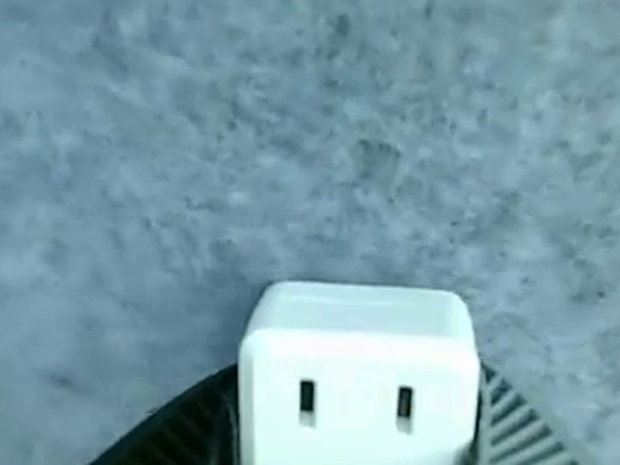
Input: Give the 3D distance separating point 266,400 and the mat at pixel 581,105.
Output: About 62 mm
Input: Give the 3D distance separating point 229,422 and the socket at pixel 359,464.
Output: About 22 mm
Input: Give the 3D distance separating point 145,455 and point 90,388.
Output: About 28 mm
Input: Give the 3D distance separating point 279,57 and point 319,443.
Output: About 55 mm
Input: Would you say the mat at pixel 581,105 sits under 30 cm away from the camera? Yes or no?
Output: Yes
